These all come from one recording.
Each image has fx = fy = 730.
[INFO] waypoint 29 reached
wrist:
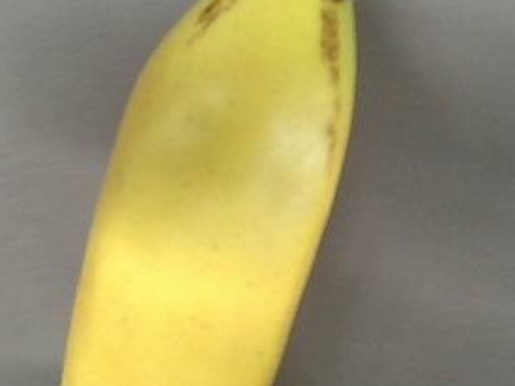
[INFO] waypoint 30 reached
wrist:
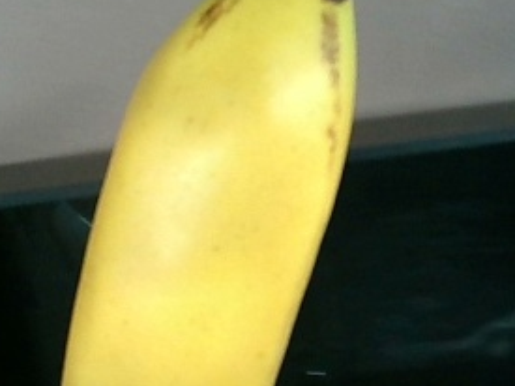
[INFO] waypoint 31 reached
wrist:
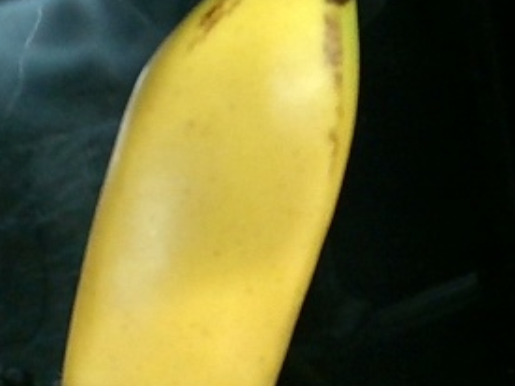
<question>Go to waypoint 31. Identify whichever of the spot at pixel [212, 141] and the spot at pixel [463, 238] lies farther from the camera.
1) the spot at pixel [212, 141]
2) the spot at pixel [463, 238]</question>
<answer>2) the spot at pixel [463, 238]</answer>
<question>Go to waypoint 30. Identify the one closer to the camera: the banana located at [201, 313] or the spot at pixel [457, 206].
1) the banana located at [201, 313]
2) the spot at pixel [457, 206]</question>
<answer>1) the banana located at [201, 313]</answer>
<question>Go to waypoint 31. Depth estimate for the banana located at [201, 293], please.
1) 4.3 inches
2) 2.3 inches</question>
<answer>1) 4.3 inches</answer>
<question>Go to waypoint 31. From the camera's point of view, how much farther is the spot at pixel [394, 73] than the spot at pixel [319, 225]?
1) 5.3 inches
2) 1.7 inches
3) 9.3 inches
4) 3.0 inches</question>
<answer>4) 3.0 inches</answer>
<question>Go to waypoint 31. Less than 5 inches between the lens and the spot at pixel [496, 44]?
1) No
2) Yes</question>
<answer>1) No</answer>
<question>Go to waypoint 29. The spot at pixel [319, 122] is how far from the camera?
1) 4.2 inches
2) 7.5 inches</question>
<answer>1) 4.2 inches</answer>
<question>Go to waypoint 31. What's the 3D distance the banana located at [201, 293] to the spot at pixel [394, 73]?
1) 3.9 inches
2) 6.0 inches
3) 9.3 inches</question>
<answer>1) 3.9 inches</answer>
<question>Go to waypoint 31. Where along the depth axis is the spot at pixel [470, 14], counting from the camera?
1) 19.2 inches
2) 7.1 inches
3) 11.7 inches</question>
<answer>2) 7.1 inches</answer>
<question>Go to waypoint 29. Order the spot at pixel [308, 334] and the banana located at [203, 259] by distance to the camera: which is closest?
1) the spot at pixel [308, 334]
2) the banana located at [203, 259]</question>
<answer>2) the banana located at [203, 259]</answer>
